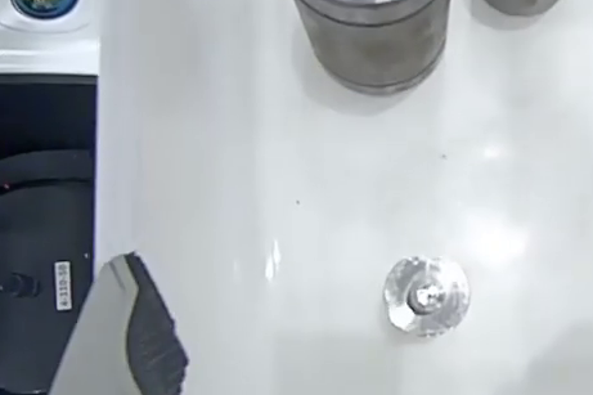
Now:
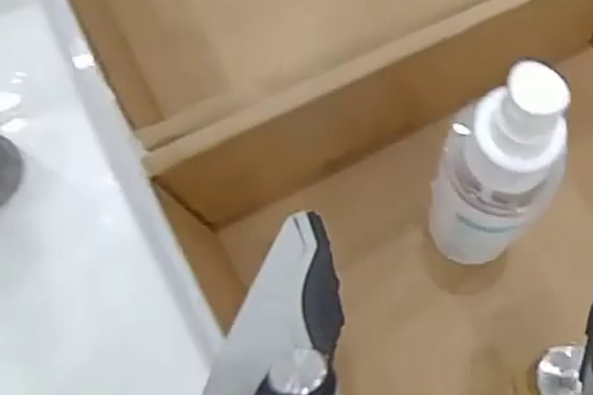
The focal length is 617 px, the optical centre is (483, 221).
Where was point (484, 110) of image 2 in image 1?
out of view
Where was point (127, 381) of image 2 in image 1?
out of view
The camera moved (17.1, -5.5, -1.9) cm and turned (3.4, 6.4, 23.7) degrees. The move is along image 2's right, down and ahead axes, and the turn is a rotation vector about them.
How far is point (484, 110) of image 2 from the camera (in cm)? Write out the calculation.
Match in image 1: out of view, so can't triangulate
Depth ≈ 17.1 cm
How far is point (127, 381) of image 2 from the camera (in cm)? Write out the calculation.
Match in image 1: out of view, so can't triangulate
Depth ≈ 25.4 cm
